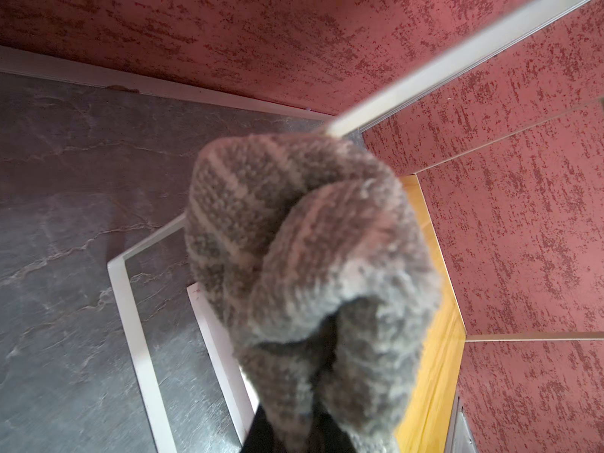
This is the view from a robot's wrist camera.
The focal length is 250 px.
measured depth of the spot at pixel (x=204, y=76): 0.319 m
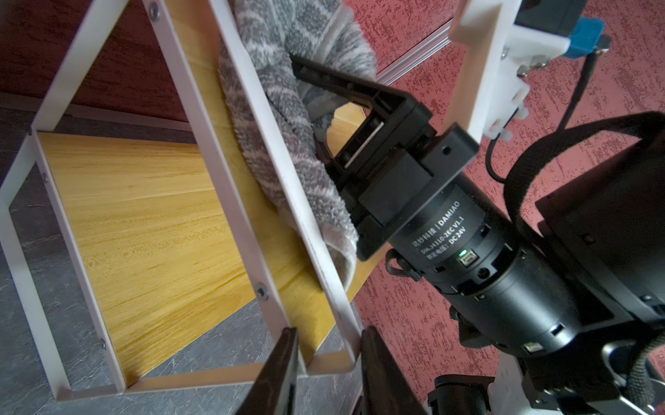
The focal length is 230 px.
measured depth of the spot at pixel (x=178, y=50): 0.102 m
